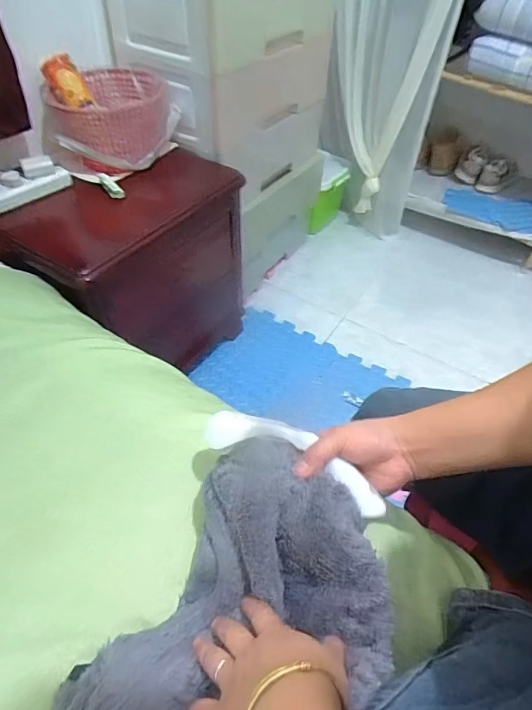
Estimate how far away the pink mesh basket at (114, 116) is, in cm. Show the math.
Endpoints: (43, 117), (180, 117)
Actual size ≈ 27.5 cm
Size in the image = 180 - 43 = 137 px
Focal length ≈ 450 px
Depth = focal length * actual size / size in the image = 450 * 27.5 / 137 = 90.3 cm
